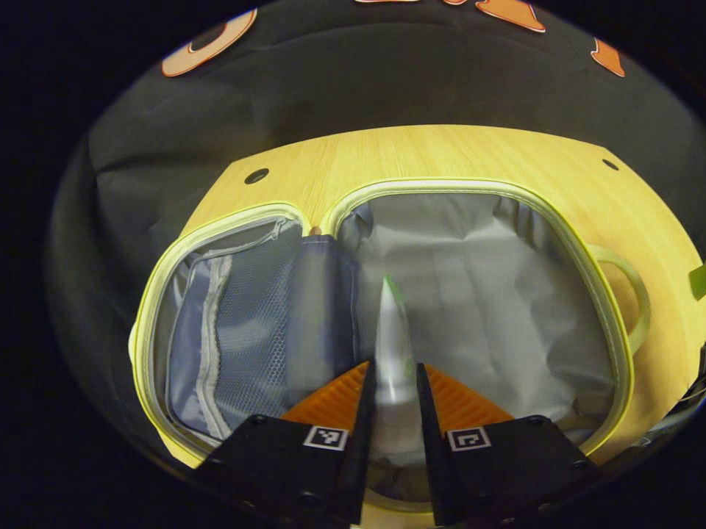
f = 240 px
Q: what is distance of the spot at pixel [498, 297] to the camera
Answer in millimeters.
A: Approximately 178 millimeters.
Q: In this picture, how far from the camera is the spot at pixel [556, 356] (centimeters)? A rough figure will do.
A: Roughly 12 centimeters.
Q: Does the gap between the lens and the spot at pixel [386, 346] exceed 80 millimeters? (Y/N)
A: Y
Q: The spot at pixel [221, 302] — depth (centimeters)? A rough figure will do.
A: That's 23 centimeters.
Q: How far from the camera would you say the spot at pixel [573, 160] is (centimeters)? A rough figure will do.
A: 29 centimeters or so.
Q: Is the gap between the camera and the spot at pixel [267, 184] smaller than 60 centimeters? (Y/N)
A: Y
